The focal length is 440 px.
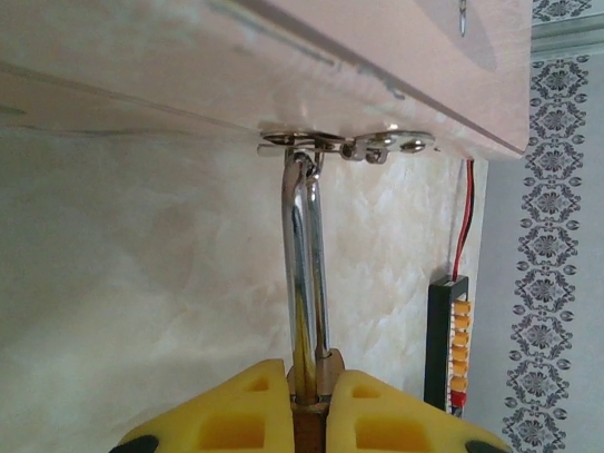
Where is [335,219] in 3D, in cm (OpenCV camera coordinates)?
(1.7, -0.3, 22.2)

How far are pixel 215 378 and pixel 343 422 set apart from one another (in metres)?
0.095

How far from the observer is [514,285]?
58.5 centimetres

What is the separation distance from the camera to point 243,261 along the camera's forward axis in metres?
0.163

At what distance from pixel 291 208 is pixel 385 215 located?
0.664 ft

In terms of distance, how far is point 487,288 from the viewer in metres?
0.600

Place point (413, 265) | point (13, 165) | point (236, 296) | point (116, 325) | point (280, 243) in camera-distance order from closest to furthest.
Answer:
1. point (13, 165)
2. point (116, 325)
3. point (236, 296)
4. point (280, 243)
5. point (413, 265)

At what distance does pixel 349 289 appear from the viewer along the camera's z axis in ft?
0.787

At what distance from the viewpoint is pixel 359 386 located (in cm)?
8.1

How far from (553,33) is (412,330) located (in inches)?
20.54

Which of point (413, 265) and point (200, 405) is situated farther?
point (413, 265)

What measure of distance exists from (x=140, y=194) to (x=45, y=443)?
0.067 metres

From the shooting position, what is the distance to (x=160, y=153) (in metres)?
0.130

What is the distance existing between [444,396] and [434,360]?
32 millimetres

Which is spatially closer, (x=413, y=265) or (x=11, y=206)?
(x=11, y=206)

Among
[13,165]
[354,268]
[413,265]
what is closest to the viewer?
[13,165]

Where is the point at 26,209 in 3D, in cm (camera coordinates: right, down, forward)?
(-6.2, -0.4, 9.9)

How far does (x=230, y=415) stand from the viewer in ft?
0.235

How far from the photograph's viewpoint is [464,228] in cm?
41.3

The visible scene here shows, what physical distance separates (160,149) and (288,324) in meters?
0.096

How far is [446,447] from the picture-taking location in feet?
0.200

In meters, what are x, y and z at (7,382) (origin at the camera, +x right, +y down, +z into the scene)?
(-0.066, 0.035, 0.097)

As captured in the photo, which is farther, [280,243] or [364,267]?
[364,267]
